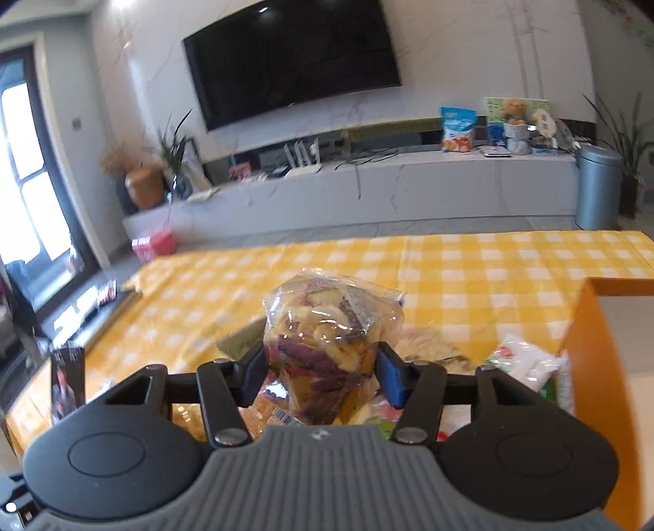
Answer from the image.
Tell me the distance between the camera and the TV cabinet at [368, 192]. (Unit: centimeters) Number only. 148.9
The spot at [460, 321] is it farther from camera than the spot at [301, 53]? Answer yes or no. no
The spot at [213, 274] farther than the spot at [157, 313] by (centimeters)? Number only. 7.6
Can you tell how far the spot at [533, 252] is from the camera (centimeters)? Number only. 38.2
